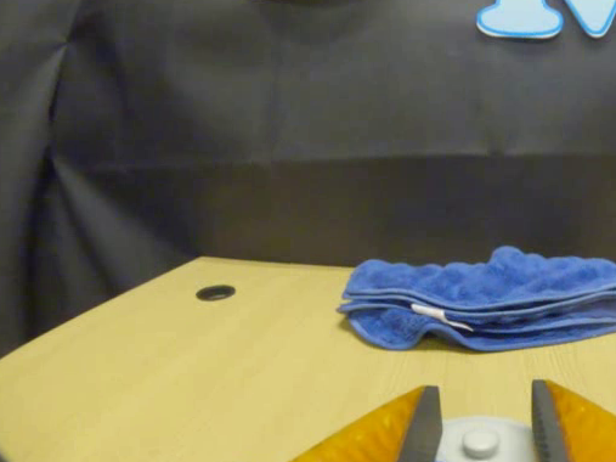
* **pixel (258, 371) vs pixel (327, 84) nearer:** pixel (258, 371)
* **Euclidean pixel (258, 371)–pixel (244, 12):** 59.5 centimeters
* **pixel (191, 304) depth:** 54.9 centimeters
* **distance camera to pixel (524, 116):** 43.5 centimeters
